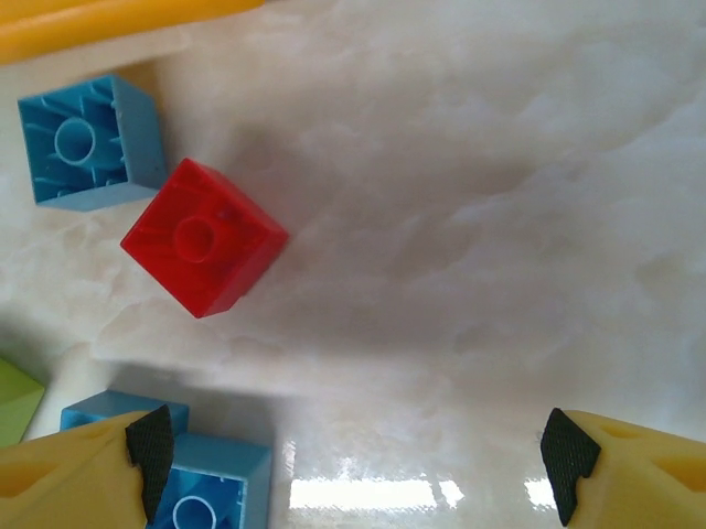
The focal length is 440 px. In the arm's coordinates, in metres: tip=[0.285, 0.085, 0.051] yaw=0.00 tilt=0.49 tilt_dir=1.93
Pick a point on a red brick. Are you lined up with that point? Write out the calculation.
Red brick: at (204, 237)
Going straight down, the gripper lands at: (379, 384)
Error right in the picture: about -0.046 m
Error up in the picture: about 0.045 m
Picture right, in the arm's axes = (cos(yaw), sin(yaw)) = (cos(0.00), sin(0.00)) = (1.000, 0.000)
Picture up, in the arm's axes = (-sin(yaw), cos(yaw)) = (0.000, 1.000)
Move = error right * picture right + error up * picture up = -0.046 * (1.000, 0.000) + 0.045 * (0.000, 1.000) = (-0.046, 0.045) m
Goal = tip + move = (0.285, 0.085) + (-0.046, 0.045) = (0.239, 0.130) m
Distance to move = sqrt((-0.046)^2 + 0.045^2) = 0.064 m
Lined up (within 0.02 m)? 0.064 >= 0.02, so no
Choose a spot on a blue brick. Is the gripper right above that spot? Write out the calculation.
Blue brick: at (88, 138)
Going straight down, the gripper lands at: (379, 384)
Error right in the picture: about -0.084 m
Error up in the picture: about 0.075 m
Picture right, in the arm's axes = (cos(yaw), sin(yaw)) = (cos(0.00), sin(0.00)) = (1.000, 0.000)
Picture up, in the arm's axes = (-sin(yaw), cos(yaw)) = (0.000, 1.000)
Move = error right * picture right + error up * picture up = -0.084 * (1.000, 0.000) + 0.075 * (0.000, 1.000) = (-0.084, 0.075) m
Goal = tip + move = (0.285, 0.085) + (-0.084, 0.075) = (0.201, 0.160) m
Distance to move = sqrt((-0.084)^2 + 0.075^2) = 0.113 m
Lined up (within 0.02 m)? 0.113 >= 0.02, so no
